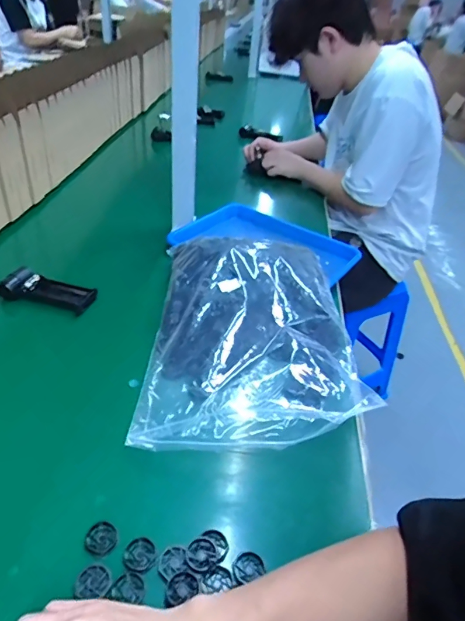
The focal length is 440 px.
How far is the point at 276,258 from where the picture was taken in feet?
2.321

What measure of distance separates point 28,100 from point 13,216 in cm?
25.3

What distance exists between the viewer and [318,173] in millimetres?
1170

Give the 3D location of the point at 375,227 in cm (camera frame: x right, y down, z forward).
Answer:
(36.5, -21.1, 111.4)

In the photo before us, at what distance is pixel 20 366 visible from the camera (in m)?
0.809

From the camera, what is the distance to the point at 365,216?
1.118m

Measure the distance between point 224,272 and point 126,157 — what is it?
123.8cm

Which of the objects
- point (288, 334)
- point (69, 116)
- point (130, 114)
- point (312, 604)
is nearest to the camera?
point (312, 604)

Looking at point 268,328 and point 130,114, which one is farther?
point 130,114

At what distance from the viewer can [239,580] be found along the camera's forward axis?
41.2cm

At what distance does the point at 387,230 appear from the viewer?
1.105 m

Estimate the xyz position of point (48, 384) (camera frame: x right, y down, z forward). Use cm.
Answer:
(-34.9, 14.0, 82.6)

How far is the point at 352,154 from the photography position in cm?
112.0

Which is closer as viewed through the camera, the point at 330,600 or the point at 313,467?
the point at 330,600

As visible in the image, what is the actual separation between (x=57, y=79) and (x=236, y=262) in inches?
28.60

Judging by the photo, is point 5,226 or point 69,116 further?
point 69,116

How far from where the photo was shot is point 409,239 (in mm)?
1105

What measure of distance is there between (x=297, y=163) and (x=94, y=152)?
0.615 metres

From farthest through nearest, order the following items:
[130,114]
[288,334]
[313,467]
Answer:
[130,114], [288,334], [313,467]

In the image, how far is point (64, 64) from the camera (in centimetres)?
106.5

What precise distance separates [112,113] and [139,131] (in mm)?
314

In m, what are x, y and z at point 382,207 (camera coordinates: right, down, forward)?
(0.377, -0.259, 1.095)

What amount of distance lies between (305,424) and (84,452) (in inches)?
19.39
